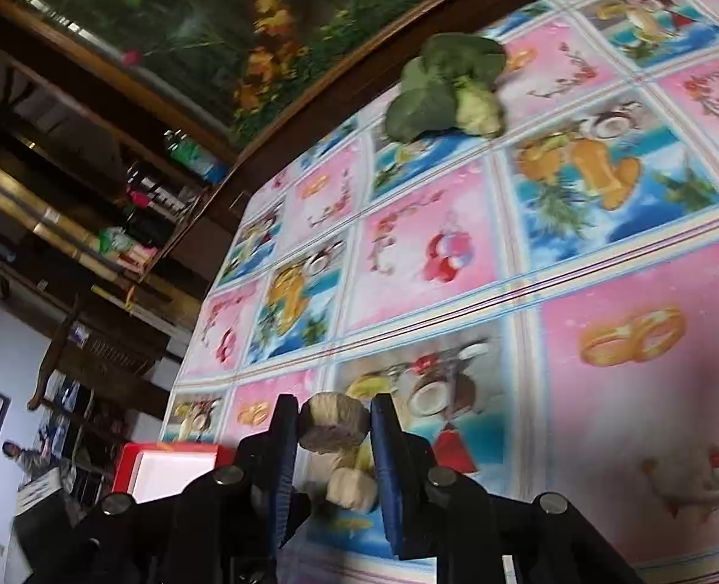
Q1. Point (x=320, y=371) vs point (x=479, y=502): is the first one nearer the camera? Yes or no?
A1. No.

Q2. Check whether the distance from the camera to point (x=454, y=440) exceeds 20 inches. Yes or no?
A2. No.

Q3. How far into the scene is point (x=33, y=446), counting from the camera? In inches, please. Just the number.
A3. 115.3

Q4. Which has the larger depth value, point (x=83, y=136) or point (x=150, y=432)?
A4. point (x=150, y=432)

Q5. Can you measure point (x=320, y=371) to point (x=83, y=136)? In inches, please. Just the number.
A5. 90.6

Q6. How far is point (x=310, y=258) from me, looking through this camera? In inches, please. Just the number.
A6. 14.9

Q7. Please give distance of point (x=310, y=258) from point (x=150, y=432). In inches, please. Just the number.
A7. 124.5

